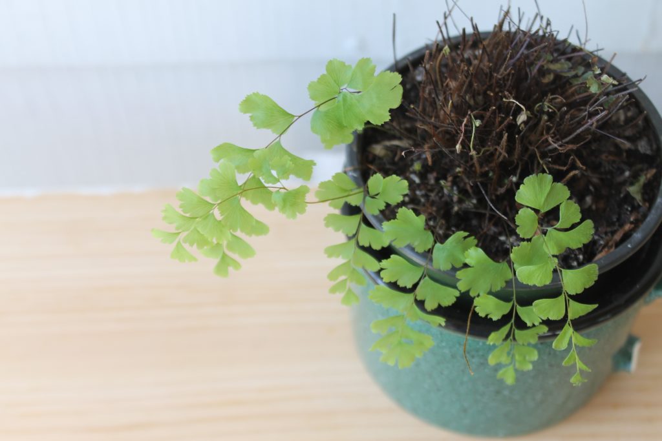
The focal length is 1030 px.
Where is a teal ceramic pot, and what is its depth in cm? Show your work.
Pixel: (483, 389)
Opposite edges: (372, 376), (631, 365)
Apparent span = sqrt((631 - 372)^2 + (376 - 365)^2) = 259 px
True span: about 12.2 cm
Distance = focal length * true span / apparent span = 1030 * 12.2 / 259 = 48.5 cm
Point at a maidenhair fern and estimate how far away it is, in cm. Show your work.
Pixel: (476, 270)
Opposite edges: (212, 154), (586, 312)
Apparent span = sqrt((586 - 212)^2 + (312 - 154)^2) = 406 px
True span: about 15.6 cm
Distance = focal length * true span / apparent span = 1030 * 15.6 / 406 = 39.6 cm
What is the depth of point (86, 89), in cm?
60.5
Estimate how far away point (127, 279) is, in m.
0.59
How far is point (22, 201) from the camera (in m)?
0.64
